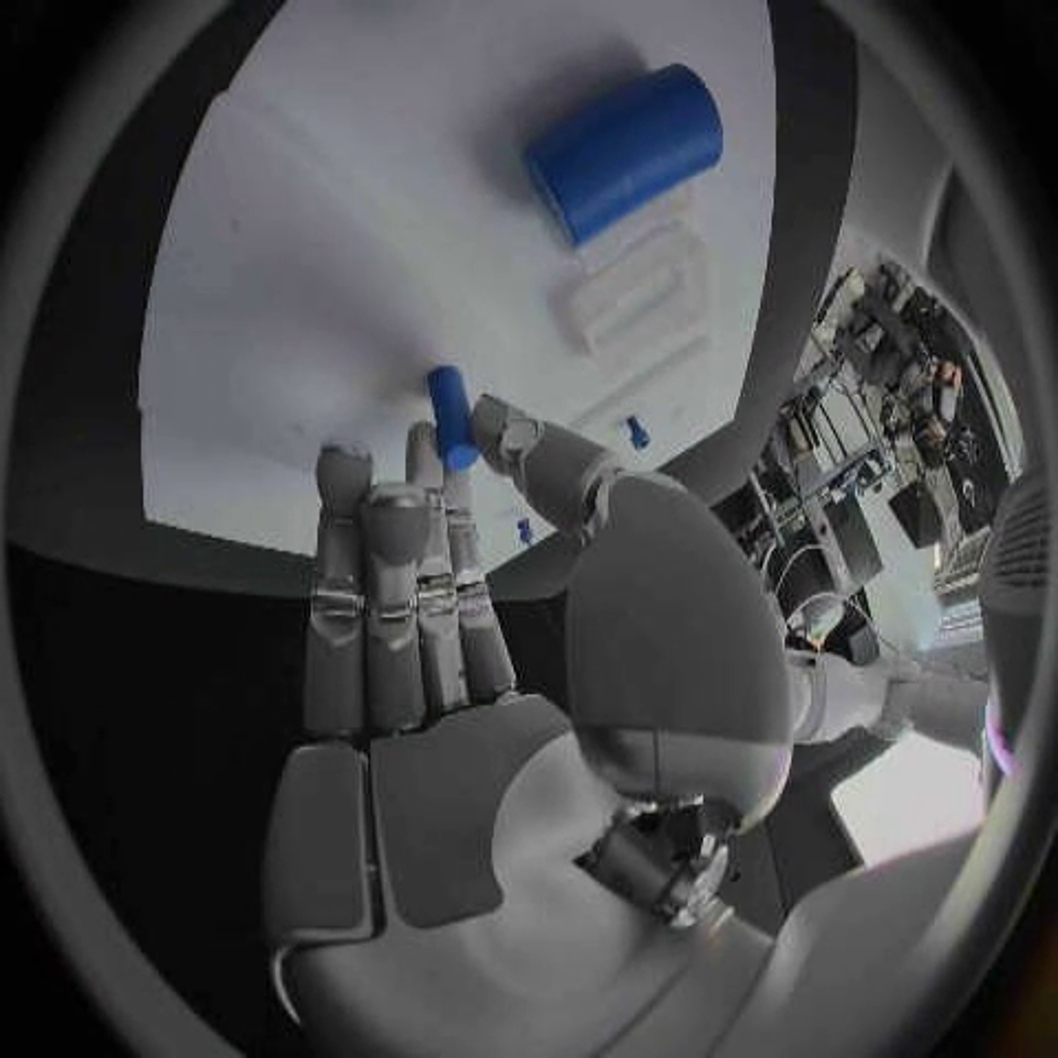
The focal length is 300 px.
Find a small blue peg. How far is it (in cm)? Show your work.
Position in the image: (450, 417)
Edge pixels: (442, 366), (461, 468)
Apparent size = sqrt((461 - 442)**2 + (468 - 366)**2) = 104 px
True size ~ 4.2 cm
Distance from the camera = focal length * true size / apparent size = 300 * 4.2 / 104 = 12.1 cm
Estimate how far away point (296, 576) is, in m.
0.25
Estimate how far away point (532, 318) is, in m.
0.13
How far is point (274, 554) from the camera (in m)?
0.20
